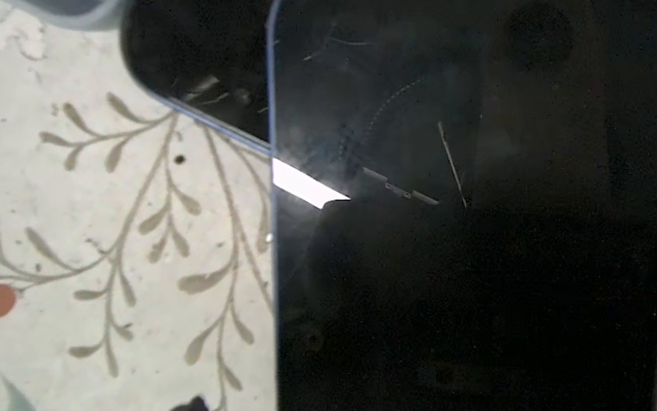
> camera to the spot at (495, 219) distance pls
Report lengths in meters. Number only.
0.087
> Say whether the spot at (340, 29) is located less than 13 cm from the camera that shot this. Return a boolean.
true
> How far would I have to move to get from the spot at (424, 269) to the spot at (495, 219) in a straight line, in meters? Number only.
0.015
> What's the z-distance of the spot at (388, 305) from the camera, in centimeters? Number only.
9.7
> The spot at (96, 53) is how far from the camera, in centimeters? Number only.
13.5
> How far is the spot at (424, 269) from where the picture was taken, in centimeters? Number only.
9.3
